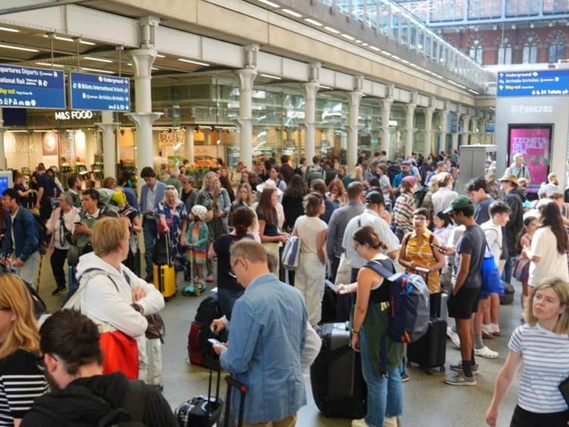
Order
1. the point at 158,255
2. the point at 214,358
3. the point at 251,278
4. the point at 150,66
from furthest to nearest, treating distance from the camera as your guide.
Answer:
the point at 150,66
the point at 158,255
the point at 214,358
the point at 251,278

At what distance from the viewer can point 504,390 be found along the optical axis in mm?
3391

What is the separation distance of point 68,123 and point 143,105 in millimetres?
11661

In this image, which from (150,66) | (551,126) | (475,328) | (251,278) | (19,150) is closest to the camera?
(251,278)

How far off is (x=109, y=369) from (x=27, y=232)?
4867mm

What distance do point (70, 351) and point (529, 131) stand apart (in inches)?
560

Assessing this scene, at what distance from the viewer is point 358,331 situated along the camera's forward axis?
432 centimetres

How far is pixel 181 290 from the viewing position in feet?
29.9

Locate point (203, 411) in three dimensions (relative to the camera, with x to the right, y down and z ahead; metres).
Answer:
(-0.51, 1.27, 3.74)

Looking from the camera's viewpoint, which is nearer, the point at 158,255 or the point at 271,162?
the point at 158,255

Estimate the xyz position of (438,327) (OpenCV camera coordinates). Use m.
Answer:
(1.52, 1.13, 5.70)

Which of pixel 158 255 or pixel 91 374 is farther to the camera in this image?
pixel 158 255

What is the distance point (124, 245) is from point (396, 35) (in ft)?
71.3

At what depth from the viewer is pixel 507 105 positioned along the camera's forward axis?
14475mm

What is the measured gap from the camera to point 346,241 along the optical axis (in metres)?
6.38

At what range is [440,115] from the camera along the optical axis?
125ft

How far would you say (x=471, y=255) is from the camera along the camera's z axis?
17.5ft

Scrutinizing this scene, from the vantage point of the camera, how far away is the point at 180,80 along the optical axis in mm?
18468

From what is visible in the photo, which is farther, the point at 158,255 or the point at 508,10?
the point at 508,10

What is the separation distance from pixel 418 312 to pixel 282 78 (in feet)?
48.2

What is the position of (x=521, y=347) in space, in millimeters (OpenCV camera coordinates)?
(1347, 762, 3272)

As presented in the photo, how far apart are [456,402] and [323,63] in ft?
48.0

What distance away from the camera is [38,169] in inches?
615
